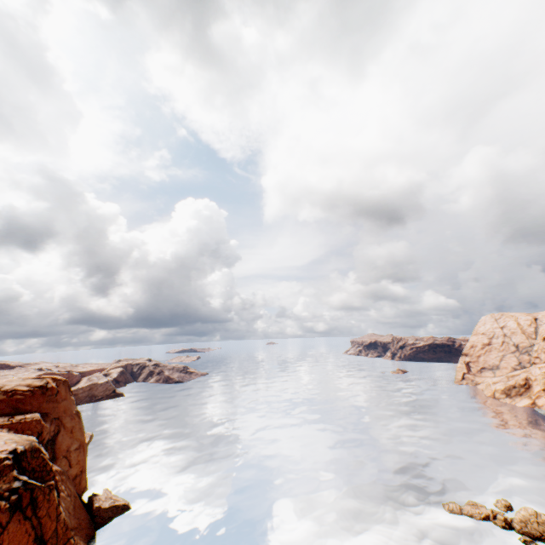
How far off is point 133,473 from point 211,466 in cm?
1459

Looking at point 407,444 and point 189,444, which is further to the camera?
point 189,444

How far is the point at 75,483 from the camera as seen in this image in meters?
44.2

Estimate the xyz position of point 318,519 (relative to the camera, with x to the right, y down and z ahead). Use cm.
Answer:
(629, 3413, 3759)

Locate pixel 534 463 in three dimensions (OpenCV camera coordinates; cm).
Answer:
(4742, 3462, 4934)

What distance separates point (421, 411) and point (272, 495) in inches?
2228

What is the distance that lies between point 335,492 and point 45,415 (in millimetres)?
46867

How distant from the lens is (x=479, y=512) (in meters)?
36.7

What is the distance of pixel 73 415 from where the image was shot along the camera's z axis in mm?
48250

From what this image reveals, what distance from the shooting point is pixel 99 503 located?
39219 mm

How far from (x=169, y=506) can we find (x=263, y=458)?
19.7m

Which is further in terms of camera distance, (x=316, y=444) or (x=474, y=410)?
(x=474, y=410)

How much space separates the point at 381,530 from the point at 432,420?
47.2 metres

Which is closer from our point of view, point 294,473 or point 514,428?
point 294,473

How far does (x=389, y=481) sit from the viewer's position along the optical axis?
45750 mm

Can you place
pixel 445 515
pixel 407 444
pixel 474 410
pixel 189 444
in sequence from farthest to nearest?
pixel 474 410 > pixel 189 444 > pixel 407 444 > pixel 445 515

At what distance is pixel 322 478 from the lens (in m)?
47.7

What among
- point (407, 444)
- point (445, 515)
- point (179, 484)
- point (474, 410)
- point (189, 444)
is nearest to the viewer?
point (445, 515)

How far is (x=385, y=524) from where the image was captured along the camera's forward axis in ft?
119

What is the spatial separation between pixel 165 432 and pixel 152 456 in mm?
14170

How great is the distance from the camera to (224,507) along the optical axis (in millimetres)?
40812

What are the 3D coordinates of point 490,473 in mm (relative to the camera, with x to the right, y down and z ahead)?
(37552, 34612, 47031)

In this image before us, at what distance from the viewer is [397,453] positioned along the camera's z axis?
181 ft
